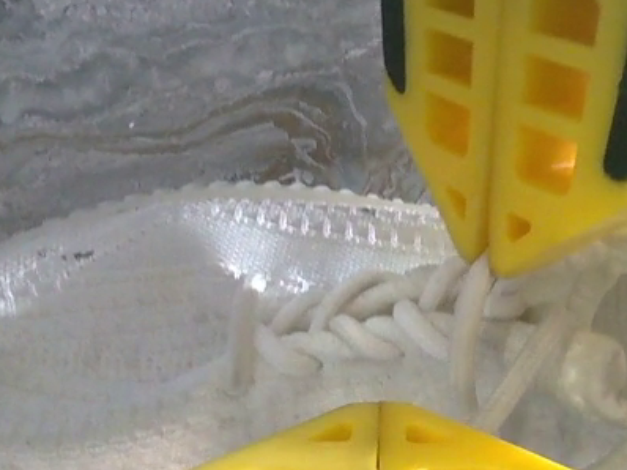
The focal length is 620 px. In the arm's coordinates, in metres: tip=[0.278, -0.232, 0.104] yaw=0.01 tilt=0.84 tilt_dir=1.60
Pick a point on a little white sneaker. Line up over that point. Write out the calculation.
Little white sneaker: pixel (81, 331)
Going straight down, the gripper lands at: (384, 451)
Gap right in the image ≈ -0.080 m
Gap up in the image ≈ 0.028 m
Image right, in the arm's axes = (cos(yaw), sin(yaw)) = (cos(0.01), sin(0.01)) = (1.000, 0.010)
Image up, in the arm's axes = (-sin(yaw), cos(yaw)) = (-0.010, 1.000)
Move = gap right · image right + gap up · image up = -0.080 · (1.000, 0.010) + 0.028 · (-0.010, 1.000) = (-0.080, 0.027) m
Goal = tip + move = (0.278, -0.232) + (-0.080, 0.027) = (0.198, -0.205) m
Distance to move = √((-0.080)² + 0.027²) = 0.084 m
Lined up before the move (within 0.02 m)? 0.084 ≥ 0.02, so no
